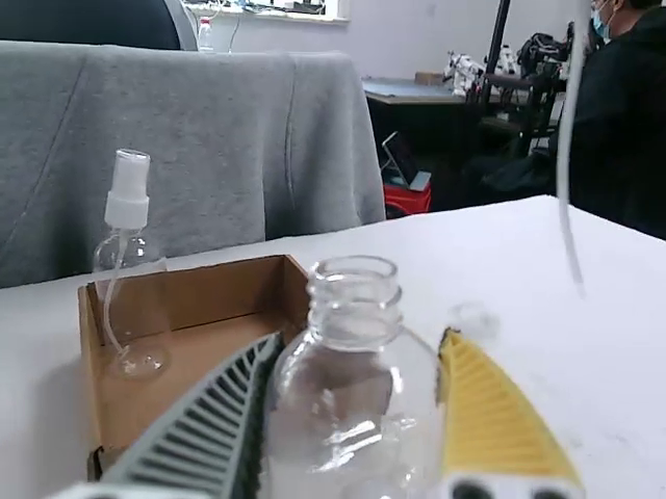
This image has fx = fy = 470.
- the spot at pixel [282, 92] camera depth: 0.524 m
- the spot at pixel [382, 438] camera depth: 0.103 m
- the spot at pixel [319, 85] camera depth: 0.548 m
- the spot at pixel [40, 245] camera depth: 0.482 m
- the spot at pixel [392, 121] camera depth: 2.520 m
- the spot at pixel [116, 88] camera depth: 0.445 m
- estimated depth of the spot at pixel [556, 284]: 0.529 m
